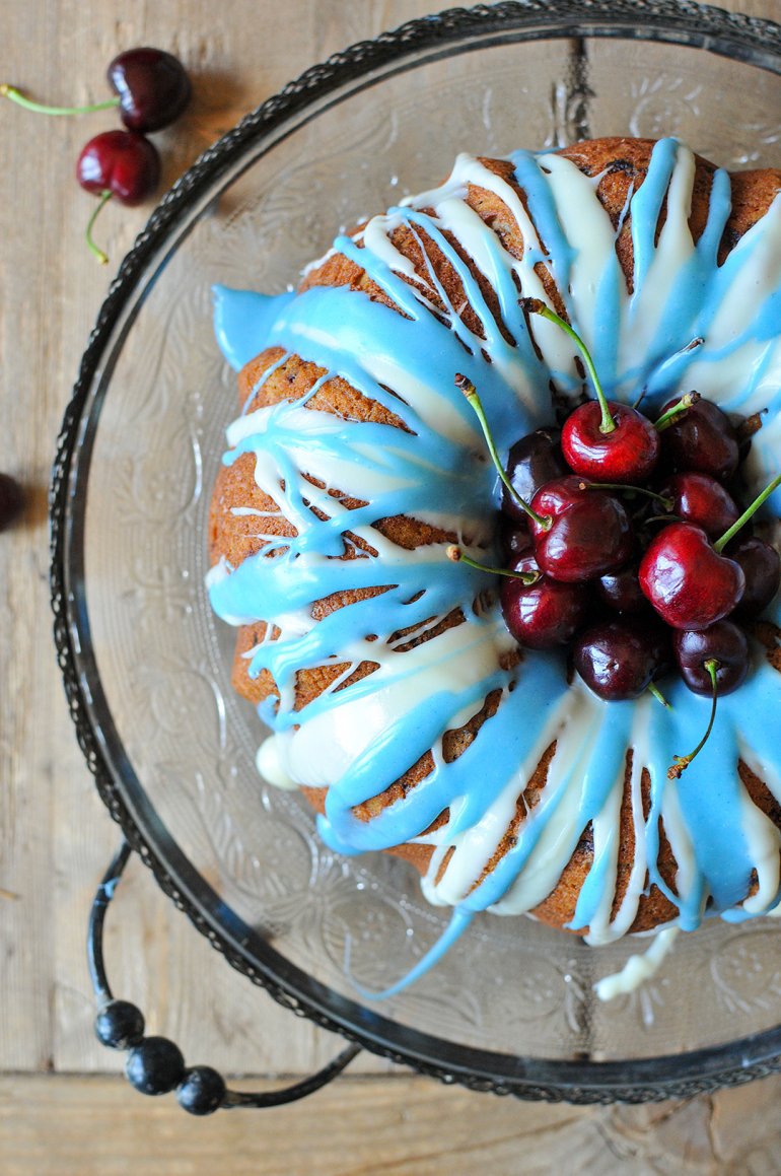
Operator: Give the depth of the cherry stem at column 492, row 450 relative to the camera. (in inches) No need to be exact.
Robot: 14
Operator: Give the depth of the bright red cherry at column 690, row 577 relative to the camera. (in inches) No need to be exact.
Robot: 15
Operator: Would the bright red cherry at column 690, row 577 go between two walls 0.5 inches apart? (Y/N)
Robot: N
